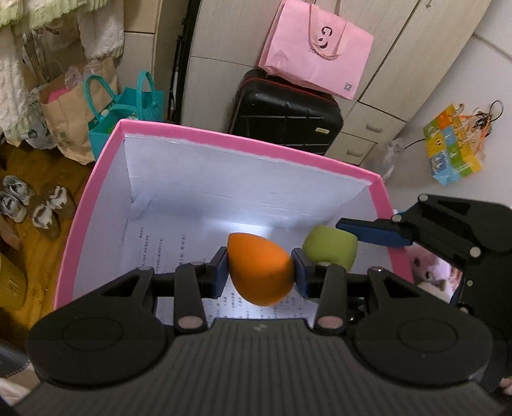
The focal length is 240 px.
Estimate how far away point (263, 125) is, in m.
0.732
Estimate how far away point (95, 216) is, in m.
0.111
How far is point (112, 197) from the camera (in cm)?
13.8
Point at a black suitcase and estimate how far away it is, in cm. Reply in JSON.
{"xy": [284, 111], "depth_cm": 69.5}
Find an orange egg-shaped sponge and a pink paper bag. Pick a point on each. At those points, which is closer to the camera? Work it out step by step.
Orange egg-shaped sponge: at (260, 269), depth ~ 12.2 cm
Pink paper bag: at (316, 48), depth ~ 61.3 cm
Depths: 12.2 < 61.3
Closer: orange egg-shaped sponge
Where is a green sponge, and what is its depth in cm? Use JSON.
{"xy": [330, 245], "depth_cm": 14.9}
